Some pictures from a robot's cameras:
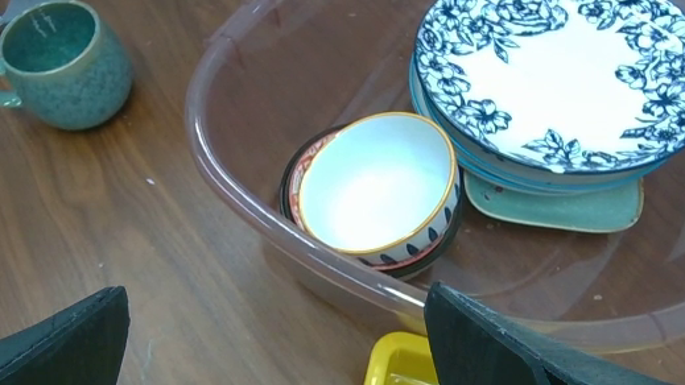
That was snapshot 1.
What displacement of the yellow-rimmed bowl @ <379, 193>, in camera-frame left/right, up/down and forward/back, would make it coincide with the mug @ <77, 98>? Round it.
Left: 0.25 meters; up: 0.09 meters; forward: 0.07 meters

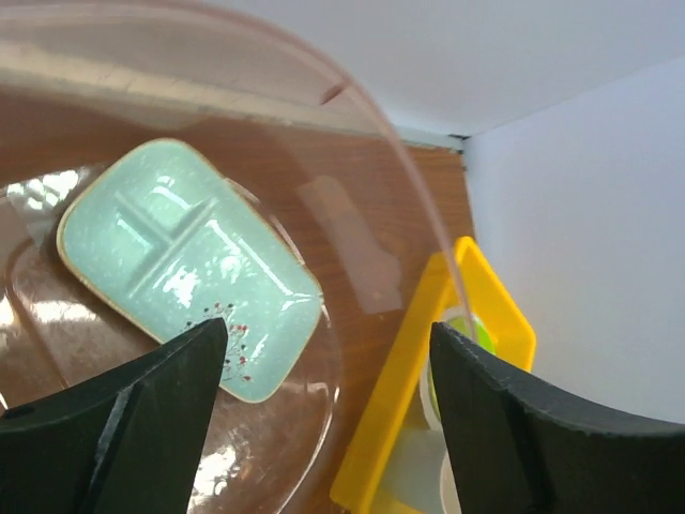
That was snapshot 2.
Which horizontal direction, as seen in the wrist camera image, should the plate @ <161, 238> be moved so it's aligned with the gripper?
Right

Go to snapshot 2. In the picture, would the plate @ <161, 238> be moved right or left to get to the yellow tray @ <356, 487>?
Right

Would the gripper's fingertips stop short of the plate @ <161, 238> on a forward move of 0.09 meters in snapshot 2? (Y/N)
Y

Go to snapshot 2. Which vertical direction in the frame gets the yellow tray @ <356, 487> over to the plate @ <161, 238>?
Up

